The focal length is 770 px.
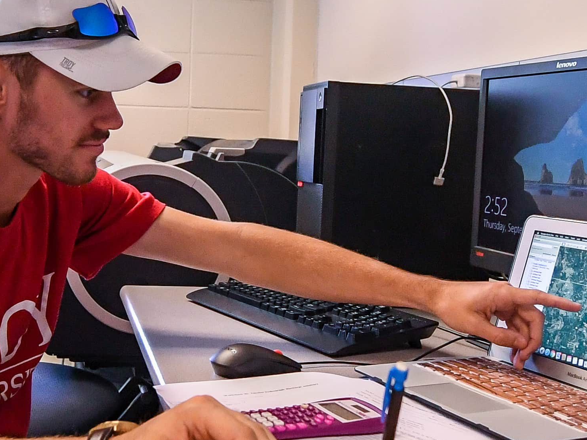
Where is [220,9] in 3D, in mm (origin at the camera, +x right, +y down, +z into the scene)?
(-322, -890, 3213)

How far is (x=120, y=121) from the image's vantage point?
4.04 ft

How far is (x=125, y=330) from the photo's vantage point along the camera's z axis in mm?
1763

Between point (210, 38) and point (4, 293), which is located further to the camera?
point (210, 38)

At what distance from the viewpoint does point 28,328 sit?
121cm

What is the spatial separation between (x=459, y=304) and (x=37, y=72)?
2.38ft

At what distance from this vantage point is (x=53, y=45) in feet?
3.76

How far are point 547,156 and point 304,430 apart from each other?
0.70 metres

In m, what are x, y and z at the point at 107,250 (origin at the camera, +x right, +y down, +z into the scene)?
(-0.34, 0.06, 1.37)

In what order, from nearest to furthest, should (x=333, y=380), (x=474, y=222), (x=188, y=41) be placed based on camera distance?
(x=333, y=380) → (x=474, y=222) → (x=188, y=41)

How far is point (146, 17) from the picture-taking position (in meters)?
3.09

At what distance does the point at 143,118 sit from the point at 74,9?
6.53 ft

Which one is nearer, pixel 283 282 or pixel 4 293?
pixel 4 293

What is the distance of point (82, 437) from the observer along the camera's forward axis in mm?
847

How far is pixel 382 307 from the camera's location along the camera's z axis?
1362 mm

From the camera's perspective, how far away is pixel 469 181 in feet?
5.42

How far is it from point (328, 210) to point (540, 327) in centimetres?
54

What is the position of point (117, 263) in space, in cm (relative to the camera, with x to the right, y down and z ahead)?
(-43, 10, 181)

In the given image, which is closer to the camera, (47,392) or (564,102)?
(564,102)

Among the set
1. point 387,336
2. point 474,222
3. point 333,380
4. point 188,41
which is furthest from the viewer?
point 188,41

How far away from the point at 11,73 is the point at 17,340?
43 centimetres

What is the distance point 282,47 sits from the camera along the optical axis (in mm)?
3159

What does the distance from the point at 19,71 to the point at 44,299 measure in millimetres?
391
